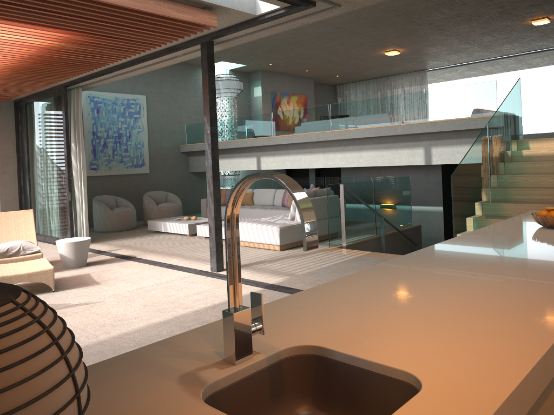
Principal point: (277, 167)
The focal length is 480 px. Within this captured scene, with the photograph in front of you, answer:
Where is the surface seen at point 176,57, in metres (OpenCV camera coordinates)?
(-1.44, -1.58, 6.84)

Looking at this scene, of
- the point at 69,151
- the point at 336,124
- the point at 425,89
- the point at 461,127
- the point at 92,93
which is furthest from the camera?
the point at 425,89

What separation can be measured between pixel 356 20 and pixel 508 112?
158 inches

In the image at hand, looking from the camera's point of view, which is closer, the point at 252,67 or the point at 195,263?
the point at 195,263

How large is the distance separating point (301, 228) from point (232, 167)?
5.07 m

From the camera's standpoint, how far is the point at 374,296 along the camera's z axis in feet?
5.21

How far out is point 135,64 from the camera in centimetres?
709

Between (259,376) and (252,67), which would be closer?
(259,376)

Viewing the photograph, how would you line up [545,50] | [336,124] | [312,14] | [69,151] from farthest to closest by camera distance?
[545,50] > [336,124] > [69,151] > [312,14]

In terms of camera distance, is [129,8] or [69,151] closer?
[129,8]

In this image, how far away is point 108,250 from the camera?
8.09 meters

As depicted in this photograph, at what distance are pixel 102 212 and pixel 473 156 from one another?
7.65m

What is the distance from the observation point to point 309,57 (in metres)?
13.5

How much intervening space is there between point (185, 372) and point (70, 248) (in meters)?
6.30

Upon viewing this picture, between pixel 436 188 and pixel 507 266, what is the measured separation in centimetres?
879

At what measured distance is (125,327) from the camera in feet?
13.7

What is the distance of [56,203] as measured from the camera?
9.03 m

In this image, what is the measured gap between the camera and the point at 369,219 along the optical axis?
8336 millimetres

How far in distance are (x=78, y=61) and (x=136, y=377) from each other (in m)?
5.89

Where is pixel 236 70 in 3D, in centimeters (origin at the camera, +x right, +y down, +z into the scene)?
(-126, -304, 1497)

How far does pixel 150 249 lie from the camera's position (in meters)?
8.01

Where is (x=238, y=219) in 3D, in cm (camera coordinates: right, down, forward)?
(-9, 12, 114)

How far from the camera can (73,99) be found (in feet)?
30.0
